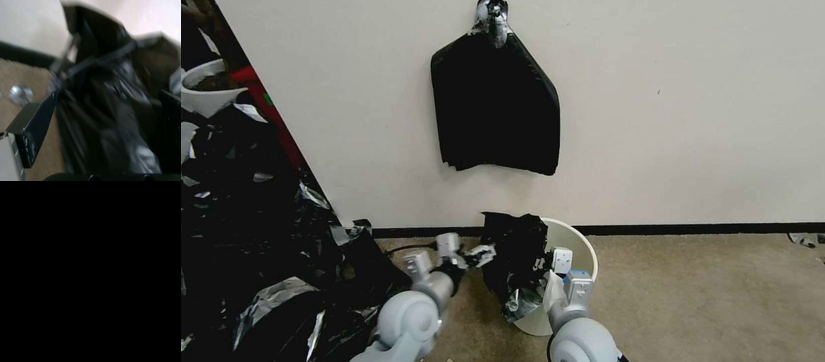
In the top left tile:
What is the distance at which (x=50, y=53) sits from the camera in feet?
1.304

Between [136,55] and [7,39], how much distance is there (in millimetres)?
343

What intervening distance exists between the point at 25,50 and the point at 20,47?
0.044 feet

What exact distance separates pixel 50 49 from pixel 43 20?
3.04 inches

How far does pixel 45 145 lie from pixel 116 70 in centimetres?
28.8

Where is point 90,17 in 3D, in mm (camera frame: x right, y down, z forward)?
(0, -73, 163)

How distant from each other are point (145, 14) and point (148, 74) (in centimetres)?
26.8

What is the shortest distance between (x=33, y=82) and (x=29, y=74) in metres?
0.025

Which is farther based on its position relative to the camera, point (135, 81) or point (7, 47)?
point (7, 47)

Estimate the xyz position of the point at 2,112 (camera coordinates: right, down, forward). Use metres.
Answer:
(-0.229, 0.044, 0.332)

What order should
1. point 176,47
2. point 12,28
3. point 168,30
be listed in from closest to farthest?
point 176,47 < point 12,28 < point 168,30

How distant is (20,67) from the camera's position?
398mm

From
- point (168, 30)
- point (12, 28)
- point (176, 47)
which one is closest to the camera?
point (176, 47)

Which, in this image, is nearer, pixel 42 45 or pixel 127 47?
pixel 127 47

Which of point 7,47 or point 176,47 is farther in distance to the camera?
point 7,47

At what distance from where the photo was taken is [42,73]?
424 mm

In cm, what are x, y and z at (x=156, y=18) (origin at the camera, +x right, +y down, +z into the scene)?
(20.3, -16.5, 36.6)

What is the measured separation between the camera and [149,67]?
0.153 m

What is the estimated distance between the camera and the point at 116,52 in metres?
0.167

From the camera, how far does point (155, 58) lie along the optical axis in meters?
0.156

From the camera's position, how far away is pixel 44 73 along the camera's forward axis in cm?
42.7

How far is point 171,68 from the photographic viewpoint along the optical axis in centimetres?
14.5

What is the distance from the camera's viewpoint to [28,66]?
1.346 feet
